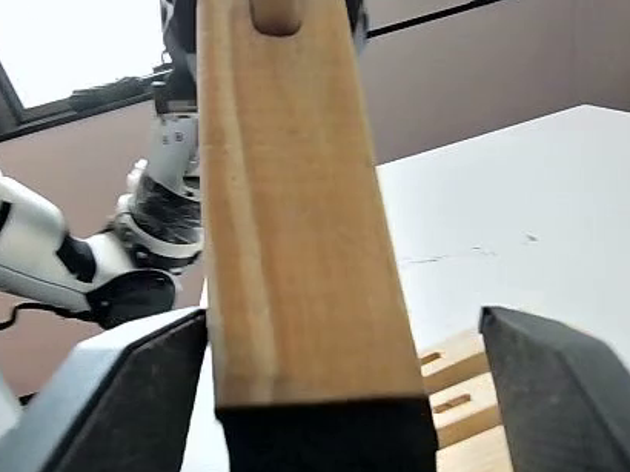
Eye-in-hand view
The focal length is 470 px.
I'd like to know the distance between the surface at (146, 446) and the surface at (624, 386). (in cm) Leave out the unit. -> 7.1
how much deeper in the frame is the surface at (381, 443) than the surface at (624, 386)
(in cm) Leave out the unit. -> 2.9
Between the surface at (532, 275) and the surface at (188, 389), how far is it in cm? Leave out the unit. -> 43.0
